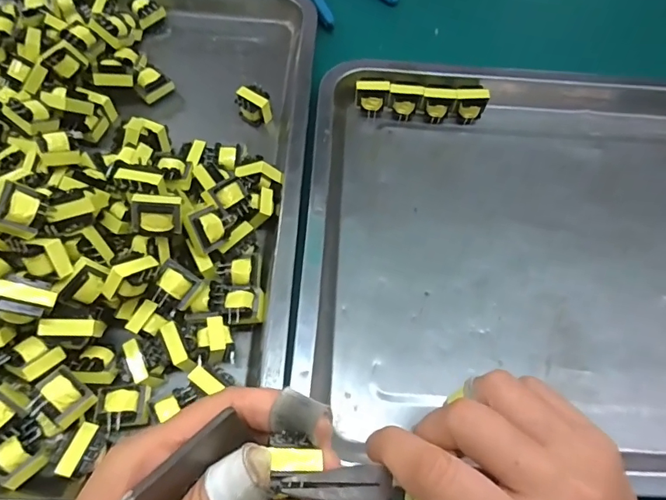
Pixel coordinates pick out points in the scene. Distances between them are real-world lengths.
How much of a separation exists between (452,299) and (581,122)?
196mm

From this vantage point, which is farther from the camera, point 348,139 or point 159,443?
point 348,139

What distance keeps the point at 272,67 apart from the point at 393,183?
0.14 m

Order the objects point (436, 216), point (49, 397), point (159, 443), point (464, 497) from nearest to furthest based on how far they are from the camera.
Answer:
1. point (464, 497)
2. point (159, 443)
3. point (49, 397)
4. point (436, 216)

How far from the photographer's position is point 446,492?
154mm

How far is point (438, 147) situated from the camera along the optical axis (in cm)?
34.6

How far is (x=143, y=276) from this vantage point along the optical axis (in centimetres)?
24.1

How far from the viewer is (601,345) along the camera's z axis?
27.8cm

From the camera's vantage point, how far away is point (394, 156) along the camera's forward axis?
0.34 m

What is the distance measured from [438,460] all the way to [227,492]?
0.242 ft

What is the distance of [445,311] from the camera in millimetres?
286

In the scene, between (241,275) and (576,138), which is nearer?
(241,275)

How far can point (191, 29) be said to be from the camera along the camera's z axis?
39.3 centimetres

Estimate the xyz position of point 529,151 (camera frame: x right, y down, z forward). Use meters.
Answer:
(0.150, -0.075, 0.345)

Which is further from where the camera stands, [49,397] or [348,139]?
[348,139]

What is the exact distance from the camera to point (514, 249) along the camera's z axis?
0.31 meters

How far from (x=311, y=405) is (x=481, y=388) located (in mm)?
71

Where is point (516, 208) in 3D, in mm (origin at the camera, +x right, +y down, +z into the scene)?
(131, -30, 322)

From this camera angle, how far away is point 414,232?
0.31 metres

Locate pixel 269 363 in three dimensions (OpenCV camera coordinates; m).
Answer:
(-0.034, 0.061, 0.251)

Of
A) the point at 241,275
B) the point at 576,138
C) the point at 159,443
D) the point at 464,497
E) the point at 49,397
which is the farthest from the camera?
the point at 576,138

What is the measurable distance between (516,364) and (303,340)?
5.07 inches

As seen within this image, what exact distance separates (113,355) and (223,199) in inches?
4.09
